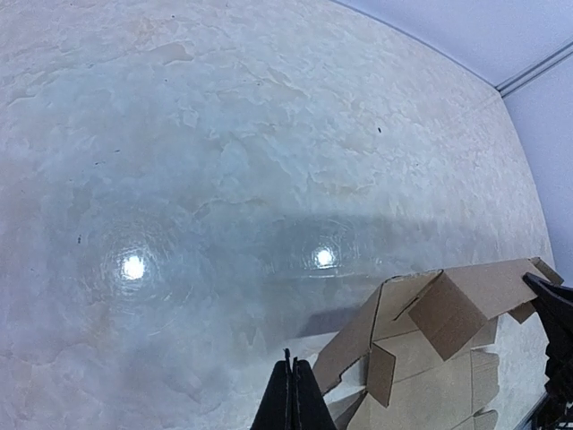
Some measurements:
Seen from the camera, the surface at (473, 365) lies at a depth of 28.8 cm.
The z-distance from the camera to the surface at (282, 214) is 26.2 cm.
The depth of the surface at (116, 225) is 20.0 cm.
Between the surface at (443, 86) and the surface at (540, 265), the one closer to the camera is the surface at (540, 265).
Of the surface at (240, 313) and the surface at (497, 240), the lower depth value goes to the surface at (240, 313).
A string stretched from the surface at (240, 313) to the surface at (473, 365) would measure 27.2 cm.
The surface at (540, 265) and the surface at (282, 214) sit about 28.9 cm from each other.
